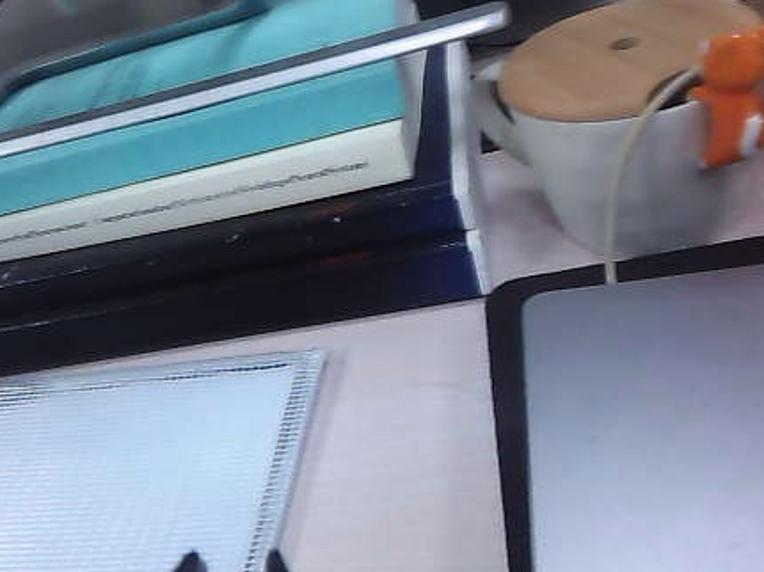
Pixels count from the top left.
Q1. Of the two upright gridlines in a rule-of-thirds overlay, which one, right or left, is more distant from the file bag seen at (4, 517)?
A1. right

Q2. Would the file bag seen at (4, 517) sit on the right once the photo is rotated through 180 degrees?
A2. yes

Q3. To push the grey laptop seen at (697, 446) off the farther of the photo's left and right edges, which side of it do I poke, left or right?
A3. right

